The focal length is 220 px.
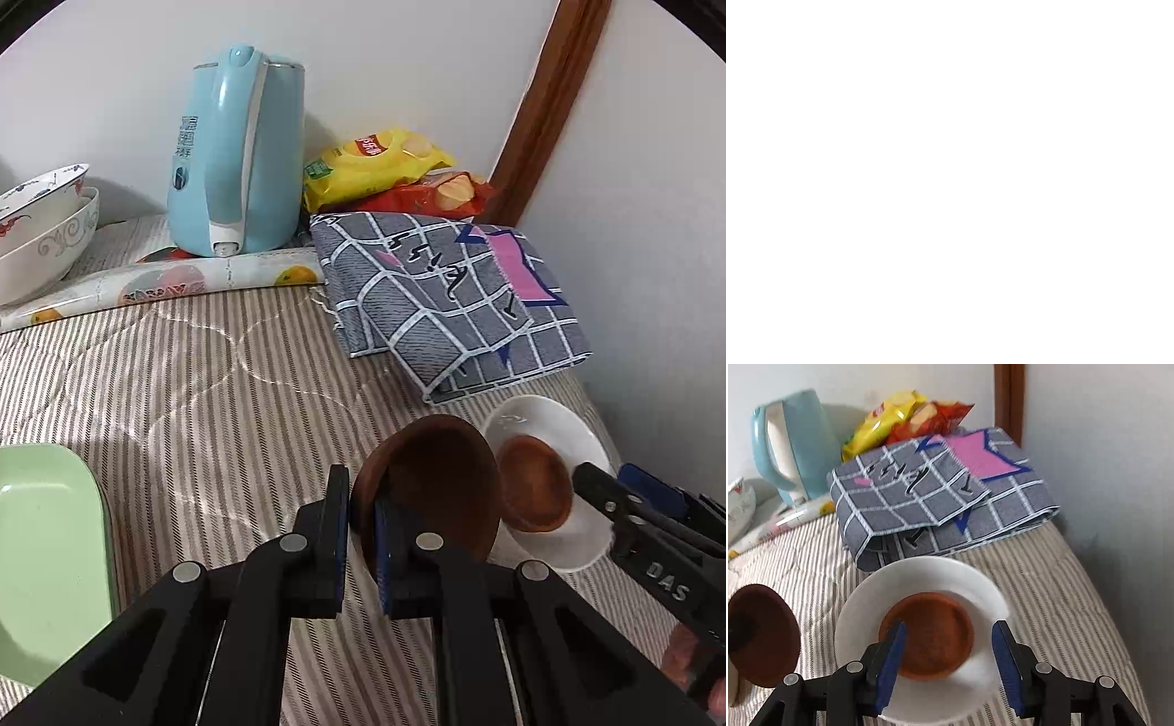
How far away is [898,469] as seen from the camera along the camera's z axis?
0.28m

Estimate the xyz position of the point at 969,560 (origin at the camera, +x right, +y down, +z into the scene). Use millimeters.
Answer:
(20, 17, 243)

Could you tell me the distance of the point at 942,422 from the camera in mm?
309

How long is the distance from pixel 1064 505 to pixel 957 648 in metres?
0.38

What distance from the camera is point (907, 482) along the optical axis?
0.27 metres

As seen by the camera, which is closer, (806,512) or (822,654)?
(822,654)

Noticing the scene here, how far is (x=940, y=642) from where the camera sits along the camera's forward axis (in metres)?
0.15

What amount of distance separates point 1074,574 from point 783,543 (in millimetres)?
424

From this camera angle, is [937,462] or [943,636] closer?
[943,636]

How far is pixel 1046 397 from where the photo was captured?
332 mm

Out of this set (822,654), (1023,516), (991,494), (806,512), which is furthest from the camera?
(806,512)

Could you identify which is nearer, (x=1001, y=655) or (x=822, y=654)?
(x=1001, y=655)

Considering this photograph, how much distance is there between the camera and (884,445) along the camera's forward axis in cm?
35.8

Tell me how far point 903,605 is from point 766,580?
0.25 meters

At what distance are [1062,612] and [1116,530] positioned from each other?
0.20 metres

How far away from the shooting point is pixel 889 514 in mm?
227

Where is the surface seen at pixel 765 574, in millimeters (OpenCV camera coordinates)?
(-285, 35, 250)

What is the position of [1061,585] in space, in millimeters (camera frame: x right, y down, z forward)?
(119, 41, 213)

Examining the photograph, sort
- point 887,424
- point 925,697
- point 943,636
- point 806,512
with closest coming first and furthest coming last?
point 925,697
point 943,636
point 806,512
point 887,424

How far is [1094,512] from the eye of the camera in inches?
12.78

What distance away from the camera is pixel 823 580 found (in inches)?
9.30

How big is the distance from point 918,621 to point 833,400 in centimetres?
46.7

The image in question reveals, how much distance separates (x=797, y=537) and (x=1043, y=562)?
1.173 feet
